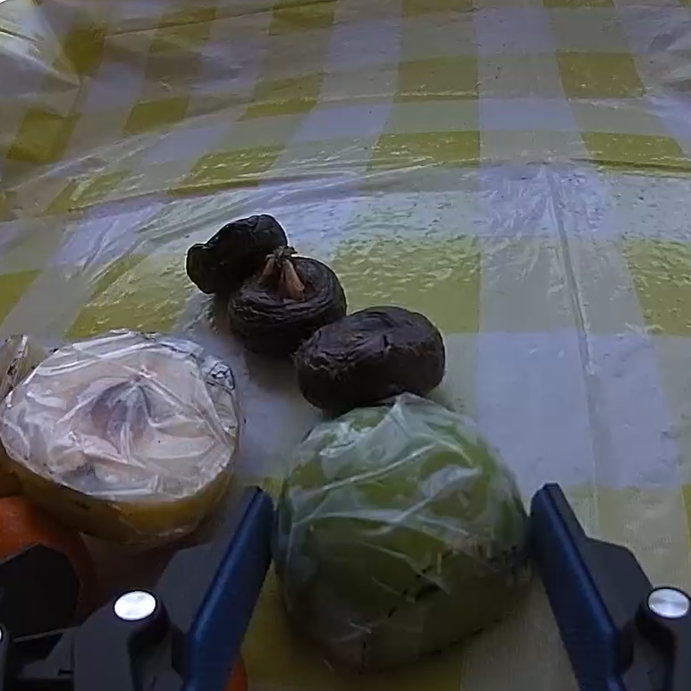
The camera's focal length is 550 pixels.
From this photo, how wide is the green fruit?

about 53 mm

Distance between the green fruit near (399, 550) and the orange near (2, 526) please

about 96 mm

